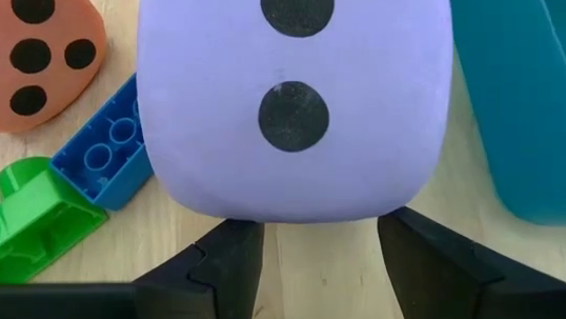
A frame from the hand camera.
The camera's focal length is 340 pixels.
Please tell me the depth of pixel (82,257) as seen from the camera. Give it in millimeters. Estimated at 162 mm.
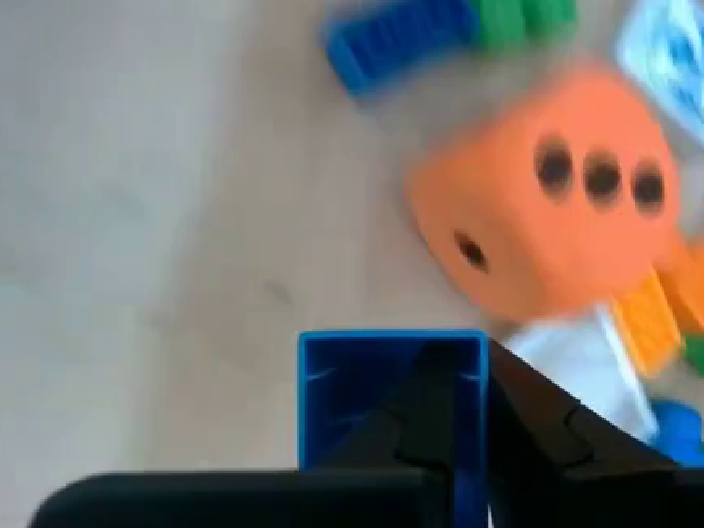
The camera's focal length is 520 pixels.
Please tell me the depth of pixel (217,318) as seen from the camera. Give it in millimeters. Estimated at 222 mm.
